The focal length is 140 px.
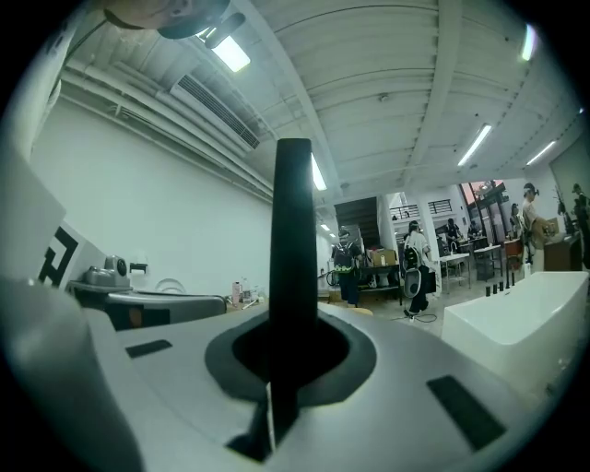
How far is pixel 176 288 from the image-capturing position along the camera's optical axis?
116.1cm

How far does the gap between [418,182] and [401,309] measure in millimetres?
3060

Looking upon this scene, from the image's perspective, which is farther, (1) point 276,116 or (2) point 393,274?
(2) point 393,274

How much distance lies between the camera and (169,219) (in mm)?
1273

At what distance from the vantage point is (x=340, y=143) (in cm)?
193.5

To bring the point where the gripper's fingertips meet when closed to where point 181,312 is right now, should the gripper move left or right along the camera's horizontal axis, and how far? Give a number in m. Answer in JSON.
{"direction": "left", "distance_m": 0.080}

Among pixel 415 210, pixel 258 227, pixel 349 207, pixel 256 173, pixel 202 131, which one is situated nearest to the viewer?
pixel 202 131

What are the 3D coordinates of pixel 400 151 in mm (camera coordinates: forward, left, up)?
(1977, -1993, 1567)

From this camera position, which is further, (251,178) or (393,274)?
(393,274)

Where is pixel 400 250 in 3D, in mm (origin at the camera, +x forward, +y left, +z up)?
(3098, -2792, -378)

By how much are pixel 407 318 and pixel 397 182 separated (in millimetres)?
3174

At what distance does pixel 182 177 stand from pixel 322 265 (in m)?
6.405

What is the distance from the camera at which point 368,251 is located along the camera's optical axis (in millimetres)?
3825

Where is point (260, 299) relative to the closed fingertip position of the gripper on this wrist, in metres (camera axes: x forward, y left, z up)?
(1.496, 0.398, -0.727)

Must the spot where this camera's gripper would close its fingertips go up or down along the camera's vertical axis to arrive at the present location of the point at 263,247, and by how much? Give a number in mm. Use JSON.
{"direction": "down", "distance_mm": 189}

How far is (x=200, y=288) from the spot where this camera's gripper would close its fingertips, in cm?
191.2

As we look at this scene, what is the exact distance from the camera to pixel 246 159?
2.198 meters

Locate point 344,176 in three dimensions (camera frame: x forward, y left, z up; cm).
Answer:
(286.8, -113.7, 132.4)

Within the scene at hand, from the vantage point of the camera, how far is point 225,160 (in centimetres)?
171.3

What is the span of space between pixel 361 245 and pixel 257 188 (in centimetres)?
288.4

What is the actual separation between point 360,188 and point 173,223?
388.2 cm

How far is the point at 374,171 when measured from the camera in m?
2.637

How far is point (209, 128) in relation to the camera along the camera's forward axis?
125.6 centimetres

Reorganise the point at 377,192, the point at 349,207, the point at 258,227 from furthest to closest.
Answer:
the point at 349,207 > the point at 377,192 > the point at 258,227

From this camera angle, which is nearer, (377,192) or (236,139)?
(236,139)

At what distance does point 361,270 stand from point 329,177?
2.110 meters

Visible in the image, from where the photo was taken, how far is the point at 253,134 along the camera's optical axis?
155.8 cm
